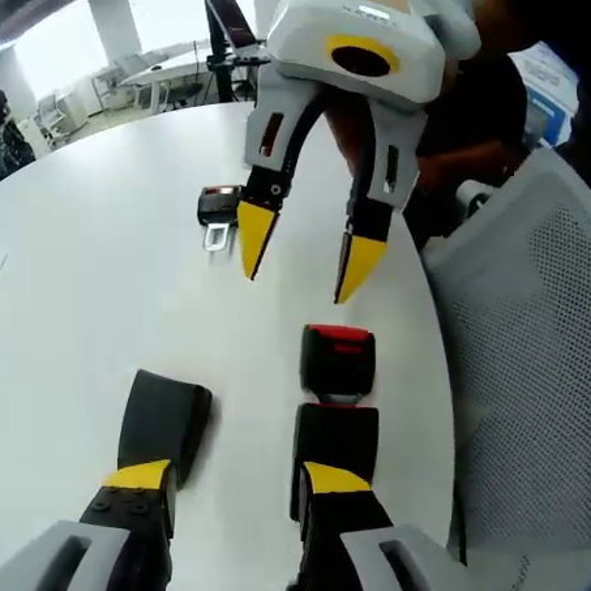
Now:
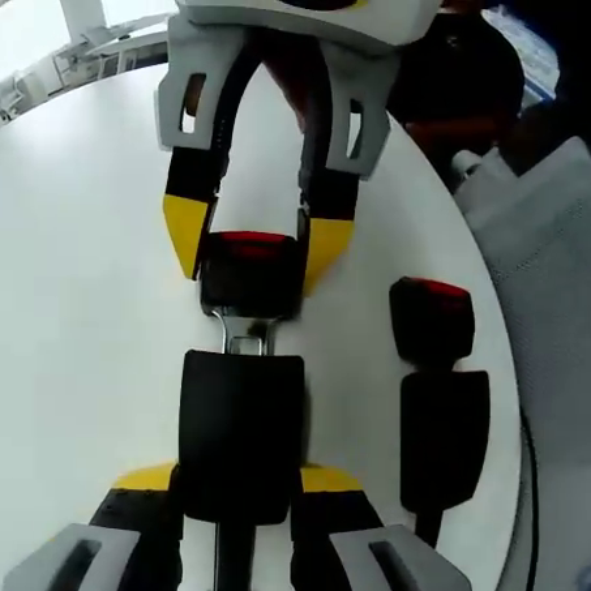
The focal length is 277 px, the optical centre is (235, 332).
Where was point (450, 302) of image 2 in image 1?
[350, 346]
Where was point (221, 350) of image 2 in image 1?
[168, 374]
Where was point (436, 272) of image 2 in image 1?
[367, 317]
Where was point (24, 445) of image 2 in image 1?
[38, 425]
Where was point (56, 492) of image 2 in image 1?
[54, 458]
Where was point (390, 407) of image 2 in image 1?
[290, 430]
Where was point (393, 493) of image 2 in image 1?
[285, 501]
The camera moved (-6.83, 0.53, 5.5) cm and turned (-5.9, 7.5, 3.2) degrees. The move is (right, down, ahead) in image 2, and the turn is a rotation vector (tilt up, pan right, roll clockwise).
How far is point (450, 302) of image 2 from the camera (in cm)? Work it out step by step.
Same point in image 1: (350, 346)
Lens distortion: too large to triangulate
Estimated depth ≈ 11.6 cm
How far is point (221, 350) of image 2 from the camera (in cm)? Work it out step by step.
Same point in image 1: (168, 374)
Lens distortion: small
Corrected for the turn = (168, 374) rotated by (5.9, -7.5, -3.2) degrees = (131, 351)
Parallax in x = 131 - 221 = -90 px
Pixels from centre = 131 - 235 = -104 px
Depth = (focal length · move right - pixels from centre · move ahead) / parallax = (277 · (-6.83) - (-104) · 5.5) / (-90) = (-1891.91 - (-572)) / (-90) = -1319.91 / (-90) = 14.7 cm
